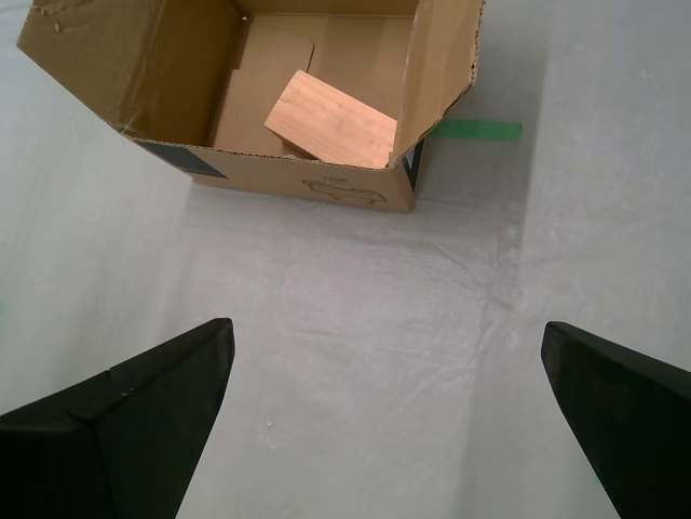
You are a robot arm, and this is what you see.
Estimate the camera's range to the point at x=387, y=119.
35.0 cm
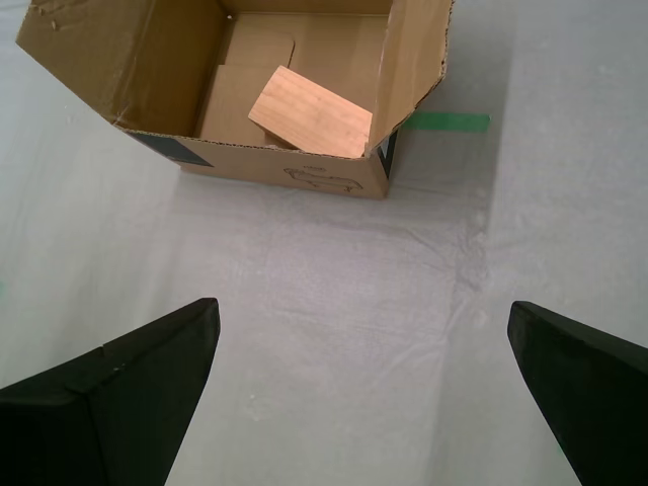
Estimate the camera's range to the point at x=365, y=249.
36.6 cm
